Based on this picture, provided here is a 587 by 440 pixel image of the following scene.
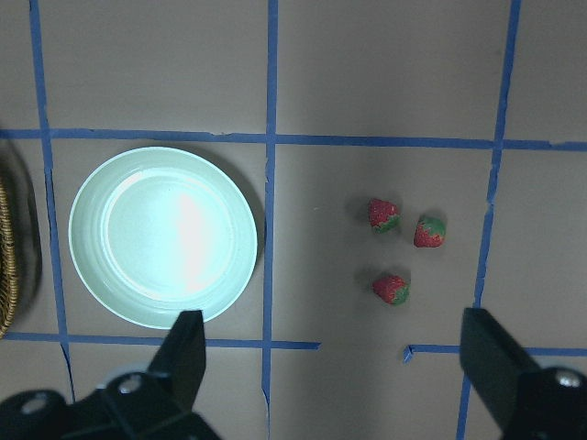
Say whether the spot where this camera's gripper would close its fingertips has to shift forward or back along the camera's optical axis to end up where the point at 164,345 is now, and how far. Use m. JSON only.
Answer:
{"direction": "back", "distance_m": 0.037}

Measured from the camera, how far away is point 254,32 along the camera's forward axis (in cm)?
42.7

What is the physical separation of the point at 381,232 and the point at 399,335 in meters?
0.133

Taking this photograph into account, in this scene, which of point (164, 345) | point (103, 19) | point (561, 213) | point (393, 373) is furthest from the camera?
point (393, 373)

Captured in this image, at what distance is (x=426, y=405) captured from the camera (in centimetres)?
51.5

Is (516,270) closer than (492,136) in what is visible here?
No

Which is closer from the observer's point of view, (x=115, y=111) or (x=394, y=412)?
(x=115, y=111)

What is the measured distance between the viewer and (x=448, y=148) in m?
0.449

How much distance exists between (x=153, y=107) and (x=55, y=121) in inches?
4.13

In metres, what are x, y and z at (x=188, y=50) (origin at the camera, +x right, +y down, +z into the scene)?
(-0.113, -0.169, 0.431)

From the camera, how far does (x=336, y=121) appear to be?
17.49 inches

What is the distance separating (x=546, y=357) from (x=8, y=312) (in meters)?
0.607

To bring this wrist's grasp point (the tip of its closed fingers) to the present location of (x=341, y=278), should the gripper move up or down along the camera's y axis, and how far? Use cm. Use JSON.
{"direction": "down", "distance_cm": 2.8}

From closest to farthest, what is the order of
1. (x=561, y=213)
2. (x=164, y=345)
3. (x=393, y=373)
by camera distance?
(x=164, y=345), (x=561, y=213), (x=393, y=373)

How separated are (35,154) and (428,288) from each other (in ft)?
1.481

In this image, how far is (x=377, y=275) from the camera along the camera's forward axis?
48.0 centimetres

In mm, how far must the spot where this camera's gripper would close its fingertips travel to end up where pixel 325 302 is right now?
333

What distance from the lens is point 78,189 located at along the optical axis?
0.461m

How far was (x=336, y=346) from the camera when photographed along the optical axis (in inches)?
19.64

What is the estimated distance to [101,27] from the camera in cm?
42.7

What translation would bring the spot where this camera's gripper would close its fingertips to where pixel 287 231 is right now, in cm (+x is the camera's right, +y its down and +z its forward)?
(-2.6, -2.4, 31.1)

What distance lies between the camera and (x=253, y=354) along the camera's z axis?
502mm

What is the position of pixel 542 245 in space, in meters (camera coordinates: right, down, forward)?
(0.266, 0.030, 0.471)

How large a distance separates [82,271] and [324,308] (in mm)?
266

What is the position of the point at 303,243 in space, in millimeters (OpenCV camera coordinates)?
(2, 27, 472)

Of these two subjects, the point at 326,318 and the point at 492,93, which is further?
the point at 326,318

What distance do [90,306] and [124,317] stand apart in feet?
0.175
